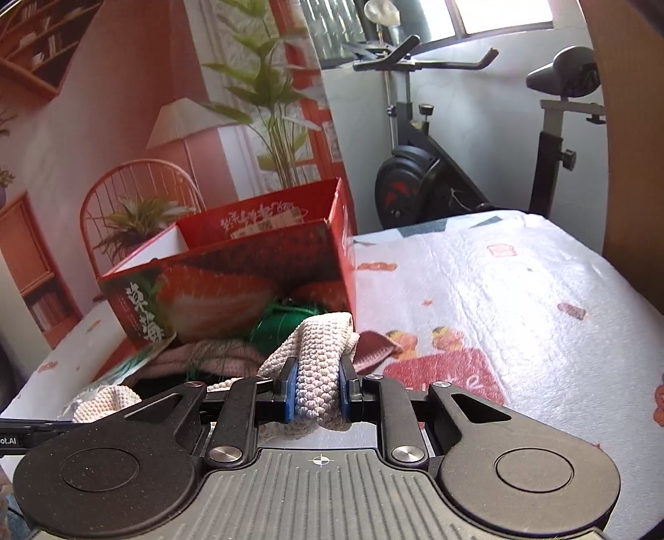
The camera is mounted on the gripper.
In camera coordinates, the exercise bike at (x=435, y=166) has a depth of 94.7 cm.
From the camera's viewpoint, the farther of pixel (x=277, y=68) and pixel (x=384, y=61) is pixel (x=277, y=68).
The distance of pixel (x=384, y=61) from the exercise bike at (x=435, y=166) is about 40.9 cm.
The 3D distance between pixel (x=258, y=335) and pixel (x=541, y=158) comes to 80.5 cm.
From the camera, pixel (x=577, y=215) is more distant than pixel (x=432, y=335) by 41.2 cm.
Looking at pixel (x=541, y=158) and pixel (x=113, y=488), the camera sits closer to pixel (x=113, y=488).
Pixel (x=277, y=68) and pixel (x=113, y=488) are 108.7 cm apart.
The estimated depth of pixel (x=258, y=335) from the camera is 24.7 cm.
